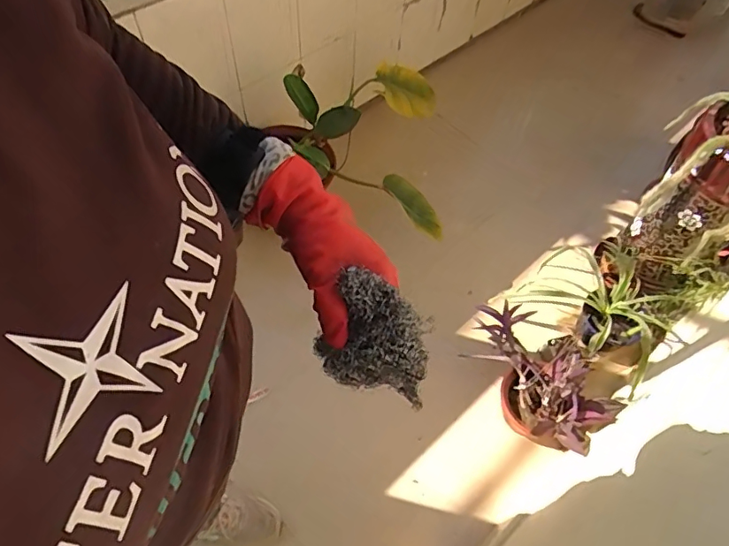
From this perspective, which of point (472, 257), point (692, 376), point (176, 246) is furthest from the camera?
point (472, 257)

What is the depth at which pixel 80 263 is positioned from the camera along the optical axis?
19.8 cm

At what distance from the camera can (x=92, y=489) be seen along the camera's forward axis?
0.648 ft

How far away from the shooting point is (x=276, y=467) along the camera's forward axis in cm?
116.6

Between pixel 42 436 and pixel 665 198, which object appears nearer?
pixel 42 436

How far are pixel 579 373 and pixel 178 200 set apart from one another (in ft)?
3.50

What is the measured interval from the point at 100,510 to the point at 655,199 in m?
1.20

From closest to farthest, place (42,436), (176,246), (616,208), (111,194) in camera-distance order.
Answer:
(42,436) → (111,194) → (176,246) → (616,208)

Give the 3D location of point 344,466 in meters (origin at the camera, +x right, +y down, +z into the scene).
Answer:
(-0.045, 0.440, 1.190)

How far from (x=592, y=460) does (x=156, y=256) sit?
3.814 feet

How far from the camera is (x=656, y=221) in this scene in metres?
1.22

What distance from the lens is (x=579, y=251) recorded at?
1399 millimetres

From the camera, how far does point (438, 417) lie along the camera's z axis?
1.25 metres

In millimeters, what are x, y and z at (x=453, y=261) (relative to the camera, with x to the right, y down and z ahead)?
(340, -42, 2006)

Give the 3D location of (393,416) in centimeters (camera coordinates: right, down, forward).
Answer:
(6.8, 34.1, 124.7)

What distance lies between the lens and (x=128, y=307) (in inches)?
8.42

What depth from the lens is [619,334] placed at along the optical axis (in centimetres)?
126.8

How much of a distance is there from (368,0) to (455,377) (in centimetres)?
99.6

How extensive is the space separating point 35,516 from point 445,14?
181.6cm

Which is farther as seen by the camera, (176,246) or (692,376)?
(692,376)

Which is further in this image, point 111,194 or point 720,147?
point 720,147

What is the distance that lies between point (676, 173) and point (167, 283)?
1086mm

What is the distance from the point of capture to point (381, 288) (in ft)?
1.30
